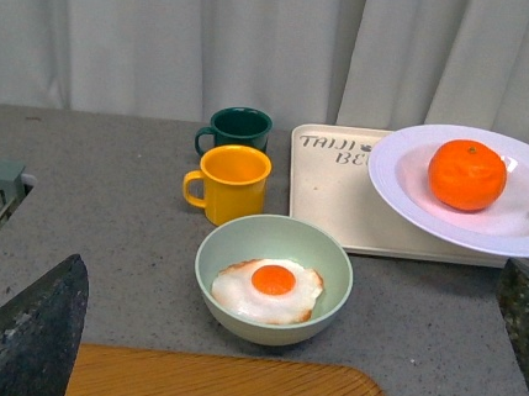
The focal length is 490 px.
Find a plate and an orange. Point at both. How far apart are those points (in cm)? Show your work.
Plate: pixel (508, 228), depth ≈ 48.2 cm
Orange: pixel (467, 173), depth ≈ 48.8 cm
Difference in the image plane ≈ 6.7 cm
Depth difference = 48.8 - 48.2 = 0.6 cm
Total distance = √(difference in the image plane² + depth difference²) = √(6.7² + 0.6²) = 6.7 cm
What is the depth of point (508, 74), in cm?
65.8
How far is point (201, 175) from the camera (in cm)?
52.3
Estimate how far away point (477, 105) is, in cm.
68.9
